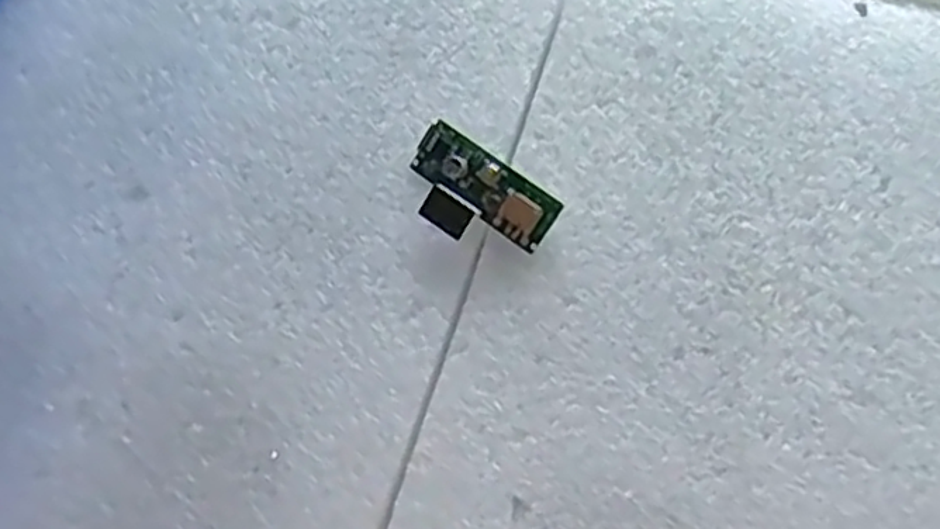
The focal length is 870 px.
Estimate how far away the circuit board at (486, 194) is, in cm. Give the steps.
Edge pixels: (414, 156), (540, 242)
True span ≈ 3.6 cm
Apparent span = √((540 − 414)² + (242 − 156)²) = 153 px
Distance from the camera = focal length × true span / apparent span = 870 × 3.6 / 153 = 20.5 cm
